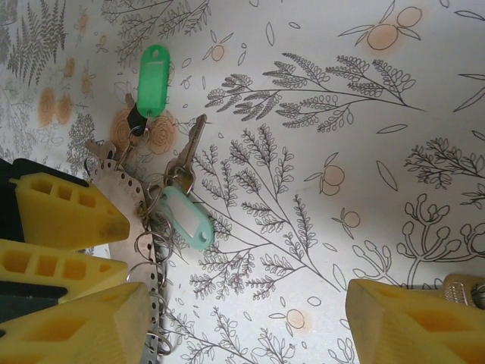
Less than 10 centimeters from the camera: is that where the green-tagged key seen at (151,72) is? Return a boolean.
false
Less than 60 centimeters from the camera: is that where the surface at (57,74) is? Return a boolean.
true
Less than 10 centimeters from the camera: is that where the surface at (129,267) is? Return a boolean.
false
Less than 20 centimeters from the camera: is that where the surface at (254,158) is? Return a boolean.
true
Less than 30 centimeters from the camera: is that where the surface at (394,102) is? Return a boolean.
true
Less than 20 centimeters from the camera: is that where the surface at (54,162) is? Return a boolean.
false
